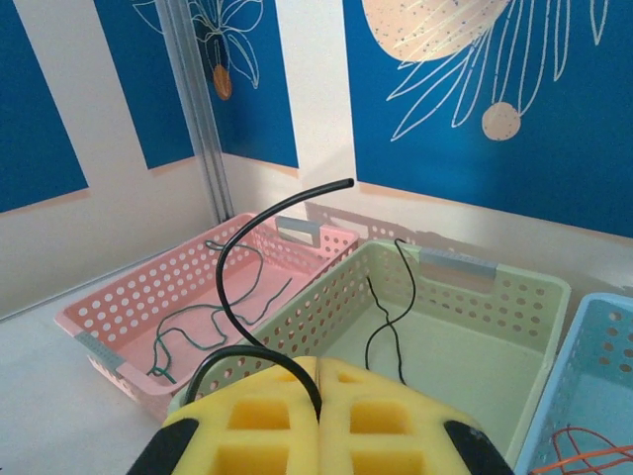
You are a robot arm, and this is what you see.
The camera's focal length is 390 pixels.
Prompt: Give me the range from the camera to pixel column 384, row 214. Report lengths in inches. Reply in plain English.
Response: About 20.2 inches.

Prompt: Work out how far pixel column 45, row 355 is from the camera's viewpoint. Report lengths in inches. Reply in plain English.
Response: About 18.6 inches from the camera.

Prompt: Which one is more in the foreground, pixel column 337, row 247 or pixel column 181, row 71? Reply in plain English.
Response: That's pixel column 337, row 247.

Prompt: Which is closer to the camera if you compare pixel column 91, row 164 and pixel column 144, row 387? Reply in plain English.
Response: Going with pixel column 144, row 387.

